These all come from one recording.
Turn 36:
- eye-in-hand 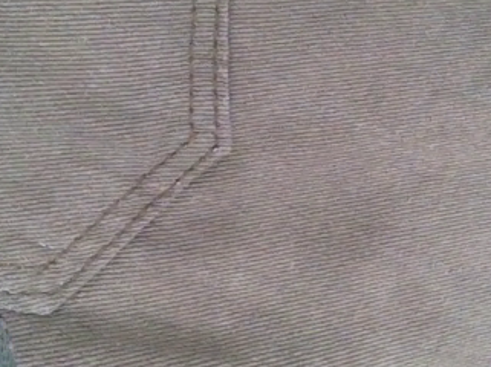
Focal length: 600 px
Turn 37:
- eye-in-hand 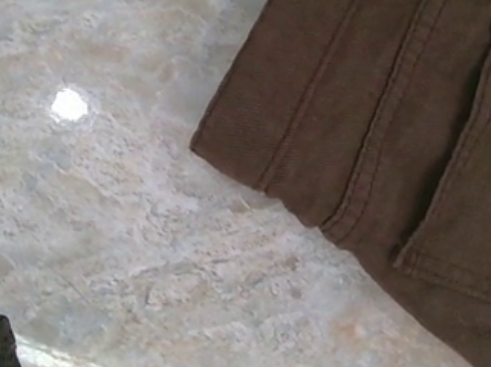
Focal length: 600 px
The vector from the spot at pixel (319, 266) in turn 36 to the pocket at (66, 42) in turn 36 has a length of 95mm.
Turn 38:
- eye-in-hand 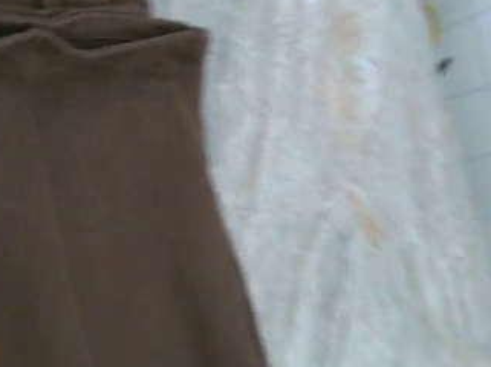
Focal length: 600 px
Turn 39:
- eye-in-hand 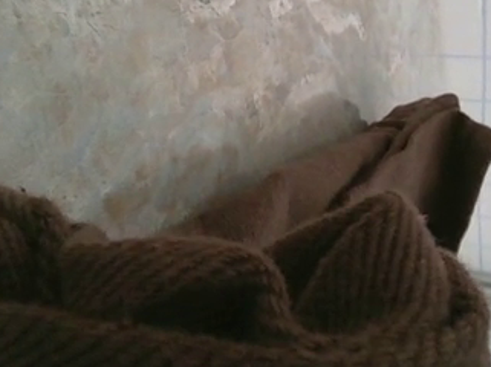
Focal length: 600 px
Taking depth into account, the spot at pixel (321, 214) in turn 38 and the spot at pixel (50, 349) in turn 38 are 245mm apart.
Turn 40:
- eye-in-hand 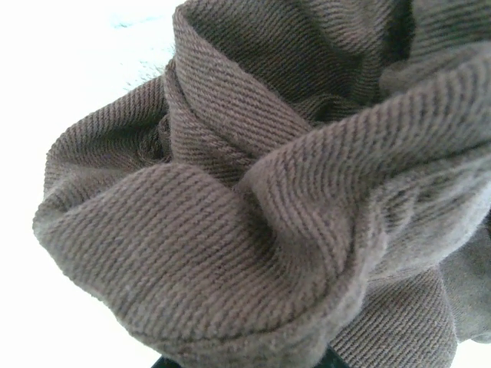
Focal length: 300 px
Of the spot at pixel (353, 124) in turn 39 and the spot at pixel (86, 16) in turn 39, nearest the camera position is the spot at pixel (86, 16) in turn 39.
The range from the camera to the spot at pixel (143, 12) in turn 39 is 128mm.
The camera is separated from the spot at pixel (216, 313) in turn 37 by 270mm.
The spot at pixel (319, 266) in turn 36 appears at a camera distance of 178mm.
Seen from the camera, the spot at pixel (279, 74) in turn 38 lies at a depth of 482mm.
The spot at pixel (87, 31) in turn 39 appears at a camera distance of 113mm.
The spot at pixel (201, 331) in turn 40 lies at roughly 56mm from the camera.
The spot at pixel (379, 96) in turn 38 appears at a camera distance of 566mm.
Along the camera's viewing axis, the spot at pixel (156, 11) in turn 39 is 133mm out.
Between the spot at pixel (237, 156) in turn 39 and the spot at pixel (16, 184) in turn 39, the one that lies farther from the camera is the spot at pixel (237, 156) in turn 39.
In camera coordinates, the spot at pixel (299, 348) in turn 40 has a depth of 54mm.
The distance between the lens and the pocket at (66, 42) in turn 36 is 156mm.
